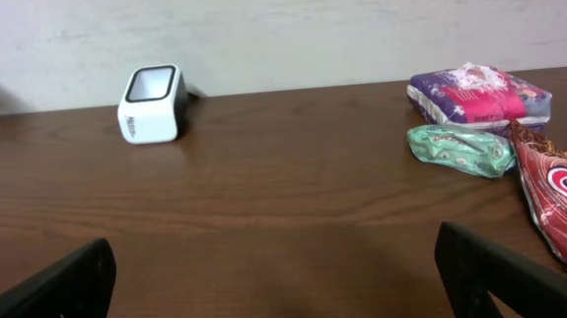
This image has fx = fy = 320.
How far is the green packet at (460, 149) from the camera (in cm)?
36.7
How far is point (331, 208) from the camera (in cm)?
34.0
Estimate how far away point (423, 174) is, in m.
0.368
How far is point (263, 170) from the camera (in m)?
0.411
